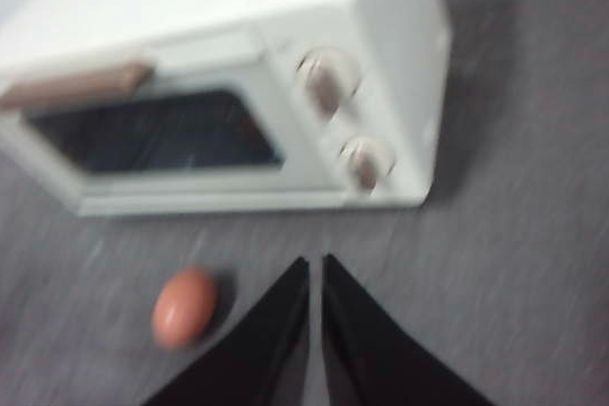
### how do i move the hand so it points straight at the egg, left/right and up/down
Left: 9.4 cm, down: 17.0 cm.

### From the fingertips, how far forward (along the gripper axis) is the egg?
Approx. 20.8 cm.

